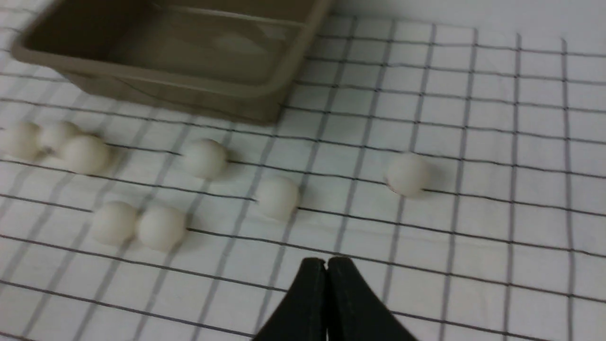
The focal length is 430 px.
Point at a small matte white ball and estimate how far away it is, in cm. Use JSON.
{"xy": [114, 218], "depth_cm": 35.6}
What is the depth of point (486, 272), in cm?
33.4
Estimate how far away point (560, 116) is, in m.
0.385
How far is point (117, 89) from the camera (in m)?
0.398
